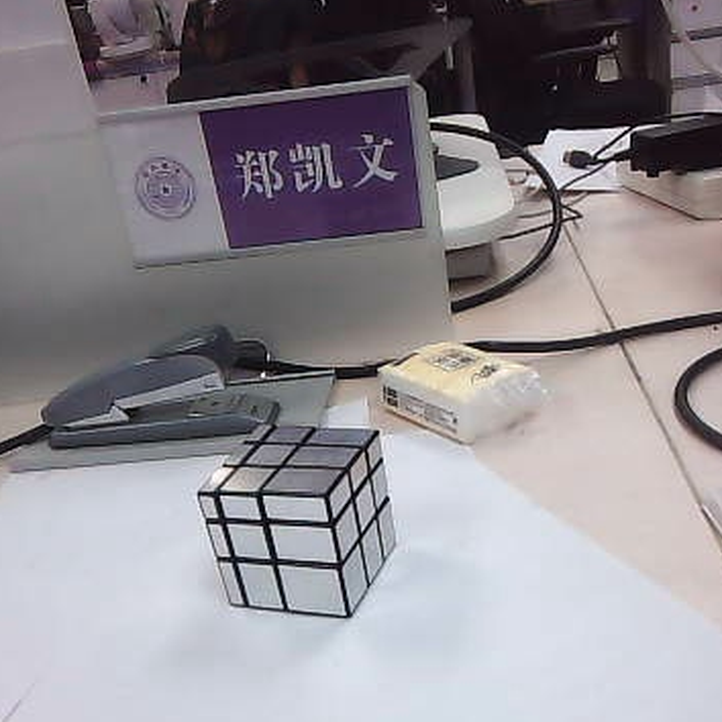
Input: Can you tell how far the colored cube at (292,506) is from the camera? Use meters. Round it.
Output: 0.36 meters
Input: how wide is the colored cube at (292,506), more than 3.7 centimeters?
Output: yes
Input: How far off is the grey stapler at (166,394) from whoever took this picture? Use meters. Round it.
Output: 0.53 meters
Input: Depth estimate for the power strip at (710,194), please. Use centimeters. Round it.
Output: 77 centimeters
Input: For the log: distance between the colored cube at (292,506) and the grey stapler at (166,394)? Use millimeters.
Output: 207 millimeters
